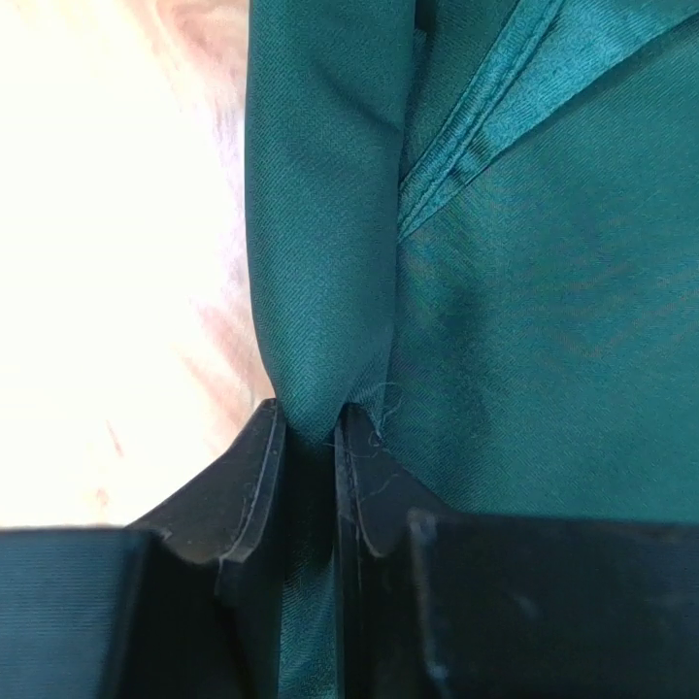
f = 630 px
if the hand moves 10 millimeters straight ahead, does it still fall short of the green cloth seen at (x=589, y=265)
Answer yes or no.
Yes.
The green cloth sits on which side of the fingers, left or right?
right
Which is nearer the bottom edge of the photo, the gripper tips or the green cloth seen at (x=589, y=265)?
The gripper tips.
